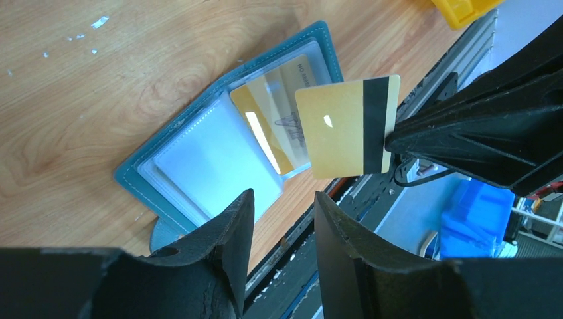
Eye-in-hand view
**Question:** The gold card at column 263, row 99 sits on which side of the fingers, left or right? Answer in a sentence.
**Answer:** To center on the gold card at column 263, row 99, the arm must translate left.

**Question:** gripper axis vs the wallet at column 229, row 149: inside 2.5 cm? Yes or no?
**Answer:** no

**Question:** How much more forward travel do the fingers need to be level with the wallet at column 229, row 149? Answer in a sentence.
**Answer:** For the fingertips to be even with the wallet at column 229, row 149, the arm must advance 0.041 m.

